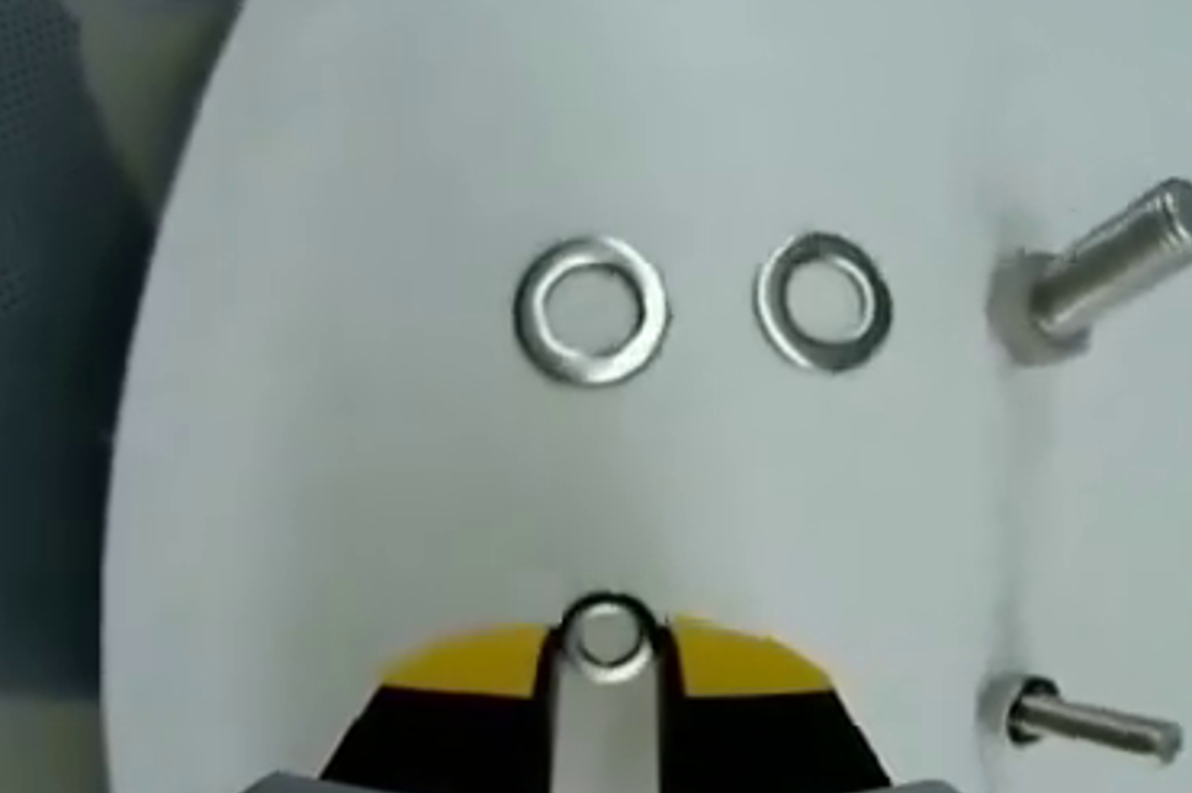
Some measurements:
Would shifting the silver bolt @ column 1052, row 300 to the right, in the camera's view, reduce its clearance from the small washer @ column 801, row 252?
No
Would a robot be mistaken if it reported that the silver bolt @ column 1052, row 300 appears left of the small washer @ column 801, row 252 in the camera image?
Yes
